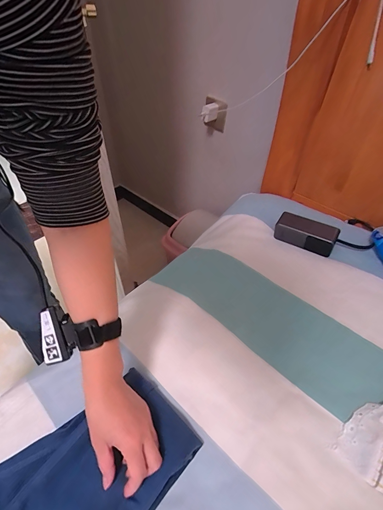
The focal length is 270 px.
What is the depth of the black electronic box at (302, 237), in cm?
62.9
